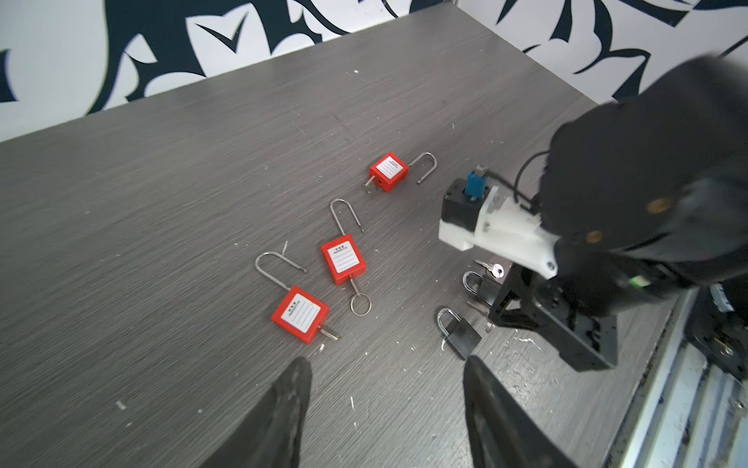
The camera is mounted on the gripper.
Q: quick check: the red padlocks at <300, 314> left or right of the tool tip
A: left
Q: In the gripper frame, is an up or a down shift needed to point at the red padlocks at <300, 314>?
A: down
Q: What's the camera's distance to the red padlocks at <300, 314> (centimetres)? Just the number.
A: 27.0
